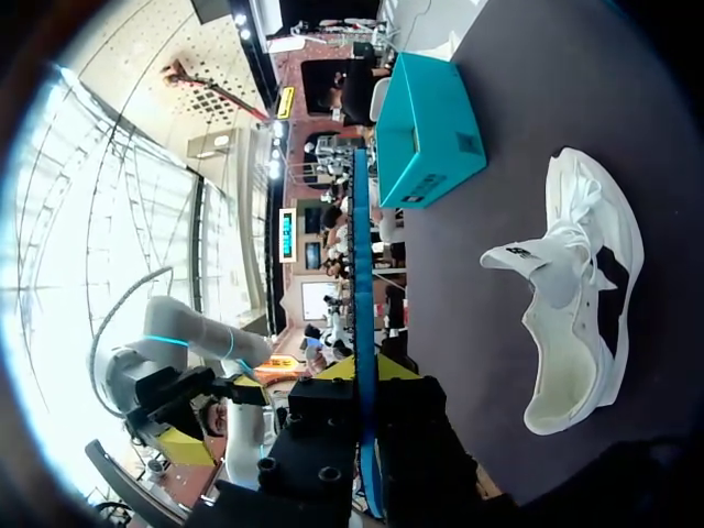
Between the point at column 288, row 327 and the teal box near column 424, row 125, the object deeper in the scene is the point at column 288, row 327.
